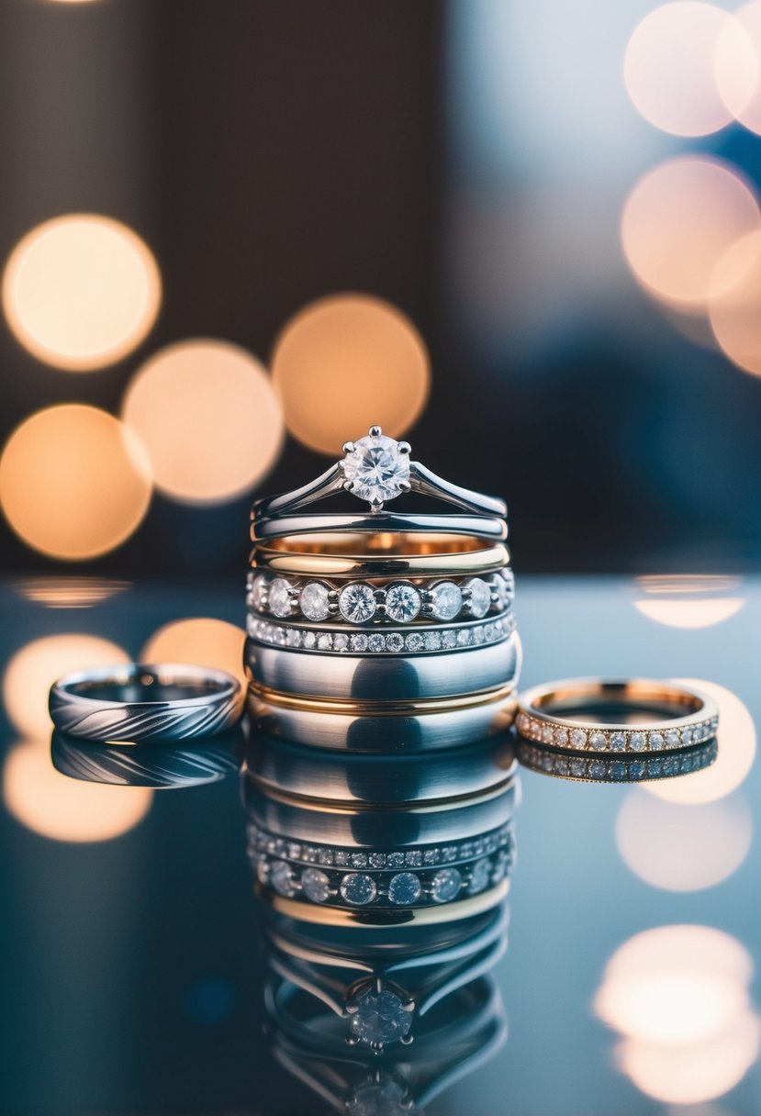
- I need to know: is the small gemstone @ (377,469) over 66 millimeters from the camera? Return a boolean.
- true
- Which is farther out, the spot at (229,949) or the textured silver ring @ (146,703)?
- The textured silver ring @ (146,703) sits farther back.
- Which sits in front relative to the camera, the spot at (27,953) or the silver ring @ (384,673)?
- I'd say the spot at (27,953).
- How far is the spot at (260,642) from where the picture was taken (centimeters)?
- It's about 13.4 centimeters away.
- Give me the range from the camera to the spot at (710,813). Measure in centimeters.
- I'd estimate 12.3 centimeters.
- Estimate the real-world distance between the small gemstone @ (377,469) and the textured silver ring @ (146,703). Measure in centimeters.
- Around 2.8 centimeters.
